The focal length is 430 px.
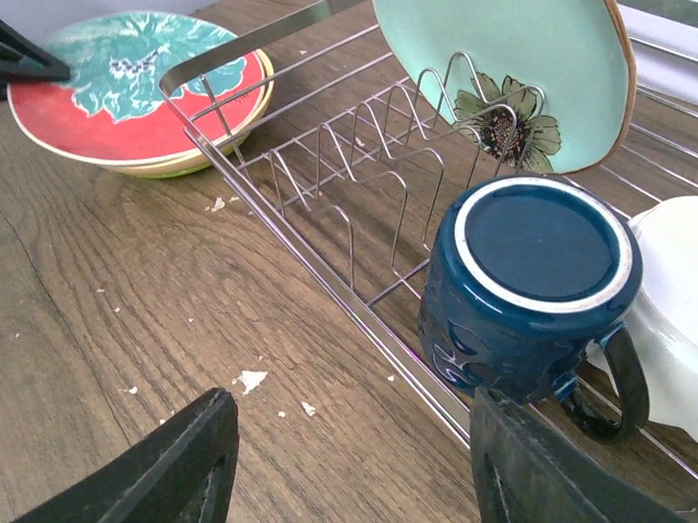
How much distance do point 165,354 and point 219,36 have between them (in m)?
0.332

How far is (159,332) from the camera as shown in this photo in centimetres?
29.7

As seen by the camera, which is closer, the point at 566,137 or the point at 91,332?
the point at 566,137

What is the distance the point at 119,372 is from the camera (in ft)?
0.925

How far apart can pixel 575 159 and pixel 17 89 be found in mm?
454

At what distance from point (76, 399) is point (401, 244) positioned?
9.64 inches

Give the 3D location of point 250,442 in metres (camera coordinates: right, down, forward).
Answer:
(-0.057, 0.106, 0.248)

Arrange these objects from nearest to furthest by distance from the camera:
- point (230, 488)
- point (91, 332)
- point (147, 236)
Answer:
point (230, 488) → point (91, 332) → point (147, 236)

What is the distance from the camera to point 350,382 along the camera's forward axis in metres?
0.264

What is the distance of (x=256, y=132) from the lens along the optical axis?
16.51 inches

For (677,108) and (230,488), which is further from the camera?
(677,108)

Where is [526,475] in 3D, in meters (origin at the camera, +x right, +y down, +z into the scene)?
(0.030, 0.035, 0.069)

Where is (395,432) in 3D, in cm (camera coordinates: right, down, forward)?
(2.8, 9.8, 24.4)

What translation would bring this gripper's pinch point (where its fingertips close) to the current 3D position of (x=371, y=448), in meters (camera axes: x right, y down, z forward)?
(0.012, 0.072, 0.145)

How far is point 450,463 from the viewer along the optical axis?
0.232 meters

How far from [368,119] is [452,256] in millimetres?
278

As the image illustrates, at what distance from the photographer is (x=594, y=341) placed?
0.530 ft

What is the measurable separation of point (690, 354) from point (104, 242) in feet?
1.298

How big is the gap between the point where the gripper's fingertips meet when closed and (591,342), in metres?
0.118

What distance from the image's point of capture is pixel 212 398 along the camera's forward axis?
0.284ft

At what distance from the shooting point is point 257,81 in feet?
1.302

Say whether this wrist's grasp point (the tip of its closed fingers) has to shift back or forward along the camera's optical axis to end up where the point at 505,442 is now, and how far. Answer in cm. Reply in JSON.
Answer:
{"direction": "back", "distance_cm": 1.8}

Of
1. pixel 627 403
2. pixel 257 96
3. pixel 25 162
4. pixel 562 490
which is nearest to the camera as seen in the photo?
pixel 562 490

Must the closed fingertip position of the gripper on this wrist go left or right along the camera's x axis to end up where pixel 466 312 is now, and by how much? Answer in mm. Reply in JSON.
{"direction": "right", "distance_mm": 46}

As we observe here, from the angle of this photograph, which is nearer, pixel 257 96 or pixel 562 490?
pixel 562 490

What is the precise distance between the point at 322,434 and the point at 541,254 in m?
0.158

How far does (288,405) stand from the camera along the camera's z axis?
0.259 meters
